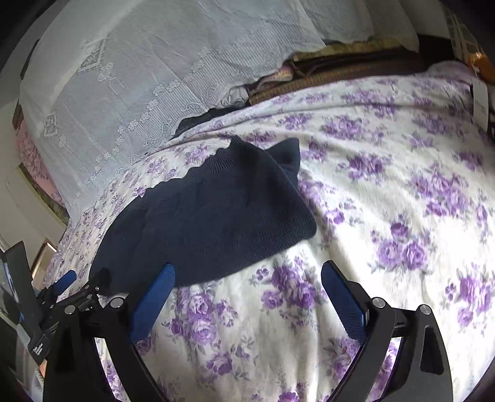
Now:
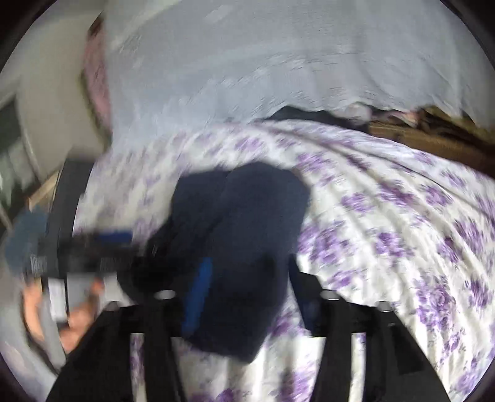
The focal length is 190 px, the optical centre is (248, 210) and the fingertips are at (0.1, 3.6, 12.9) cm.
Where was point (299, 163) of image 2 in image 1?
[186, 161]
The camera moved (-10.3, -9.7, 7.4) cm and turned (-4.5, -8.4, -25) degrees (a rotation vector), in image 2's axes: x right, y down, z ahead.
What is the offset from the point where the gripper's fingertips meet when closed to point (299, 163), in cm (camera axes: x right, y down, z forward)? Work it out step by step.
In image 1: (186, 161)
Lens distortion: small
Corrected for the turn = (186, 161) rotated by (4.5, 8.4, 25) degrees = (243, 131)
Disparity in x = 243 - 299 = -56 px
Pixels from centre = 243 - 248 = -5 px
Depth = (focal length * move right - pixels from centre * move ahead) / disparity = (190 * (-10.3) - (-5) * 7.4) / (-56) = (-1957 - (-37)) / (-56) = -1920 / (-56) = 34.3 cm
Right of the camera ≈ 9.5 cm
Down from the camera ≈ -8.9 cm
Offset = (right, down, depth) - fingertips = (9.5, -8.9, 34.3) - (0.1, 3.6, 12.9) = (9.4, -12.5, 21.4) cm
Between the fingers? no
